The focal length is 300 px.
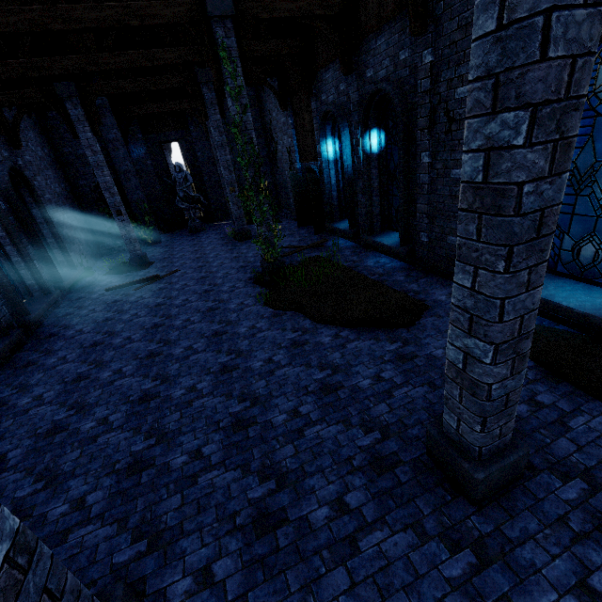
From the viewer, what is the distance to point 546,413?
3955 mm

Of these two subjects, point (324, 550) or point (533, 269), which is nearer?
point (533, 269)

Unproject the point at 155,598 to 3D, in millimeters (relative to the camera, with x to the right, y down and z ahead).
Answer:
(-1390, 2847, 2879)

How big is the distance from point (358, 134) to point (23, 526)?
34.8ft

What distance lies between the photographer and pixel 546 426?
12.4 ft

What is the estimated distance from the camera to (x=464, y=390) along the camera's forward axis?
2.83m

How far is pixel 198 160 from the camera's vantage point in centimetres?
1973

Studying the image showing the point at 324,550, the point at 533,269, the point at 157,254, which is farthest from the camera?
the point at 157,254

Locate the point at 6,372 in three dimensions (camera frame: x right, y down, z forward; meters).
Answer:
(-7.07, 1.70, 7.21)

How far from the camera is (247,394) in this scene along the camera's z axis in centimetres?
518

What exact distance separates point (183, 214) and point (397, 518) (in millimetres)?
21731

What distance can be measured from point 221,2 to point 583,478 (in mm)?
10698

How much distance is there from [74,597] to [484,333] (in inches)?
143

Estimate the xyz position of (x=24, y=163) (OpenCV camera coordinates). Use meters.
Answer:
(-10.81, -5.39, 11.78)

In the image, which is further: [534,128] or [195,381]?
[195,381]

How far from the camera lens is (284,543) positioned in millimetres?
3117

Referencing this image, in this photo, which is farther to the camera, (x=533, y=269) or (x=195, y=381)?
(x=195, y=381)

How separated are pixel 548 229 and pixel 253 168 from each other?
7863 mm

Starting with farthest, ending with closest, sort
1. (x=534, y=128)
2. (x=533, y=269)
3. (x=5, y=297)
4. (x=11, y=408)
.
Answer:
(x=5, y=297) → (x=11, y=408) → (x=533, y=269) → (x=534, y=128)

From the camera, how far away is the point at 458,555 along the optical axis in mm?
2803

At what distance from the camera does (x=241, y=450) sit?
166 inches

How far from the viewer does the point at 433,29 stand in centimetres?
605

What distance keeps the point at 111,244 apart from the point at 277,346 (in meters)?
15.6
